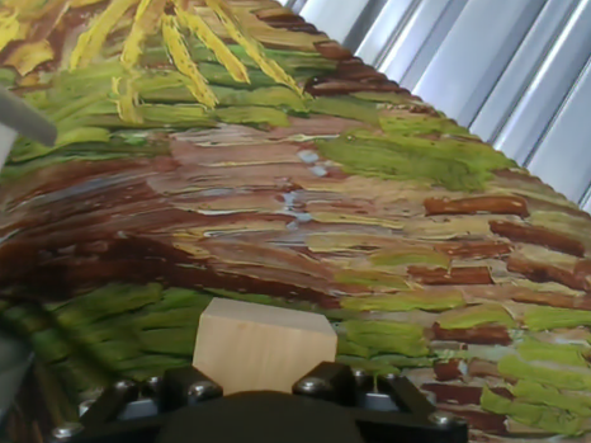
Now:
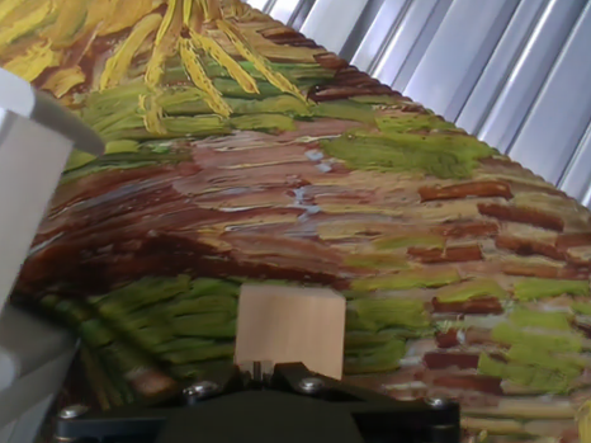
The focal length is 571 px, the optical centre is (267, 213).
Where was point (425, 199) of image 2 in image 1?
[430, 213]
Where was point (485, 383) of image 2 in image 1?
[486, 421]
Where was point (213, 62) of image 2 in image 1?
[200, 44]
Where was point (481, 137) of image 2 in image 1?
[497, 146]
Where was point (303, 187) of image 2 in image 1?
[294, 191]
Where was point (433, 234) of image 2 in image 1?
[437, 252]
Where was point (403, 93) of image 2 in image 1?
[413, 91]
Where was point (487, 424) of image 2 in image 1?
out of view
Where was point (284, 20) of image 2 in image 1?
[282, 1]
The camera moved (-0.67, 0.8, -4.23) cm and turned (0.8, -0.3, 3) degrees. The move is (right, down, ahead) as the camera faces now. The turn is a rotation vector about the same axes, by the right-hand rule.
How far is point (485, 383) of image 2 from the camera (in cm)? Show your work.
In image 1: (486, 421)
Lens distortion: small
Corrected for the turn = (486, 421) rotated by (-0.8, 0.3, -3) degrees = (501, 419)
Parallax in y = 419 - 383 = 36 px
Pixels from centre = 419 - 213 = 206 px
Depth = (focal length * move down - pixels from centre * move ahead) / parallax = (571 * 0.8 - 206 * (-4.23)) / 36 = (456.8 - (-871.38)) / 36 = 1328.18 / 36 = 36.9 cm
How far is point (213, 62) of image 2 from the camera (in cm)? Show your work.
In image 1: (200, 44)
Lens distortion: small
Corrected for the turn = (200, 44) rotated by (-0.8, 0.3, -3) degrees = (195, 56)
Parallax in x = 195 - 213 = -18 px
Pixels from centre = 195 - 267 = -72 px
Depth = (focal length * move right - pixels from centre * move ahead) / parallax = (571 * (-0.67) - (-72) * (-4.23)) / (-18) = (-382.57 - 304.56) / (-18) = -687.13 / (-18) = 38.2 cm
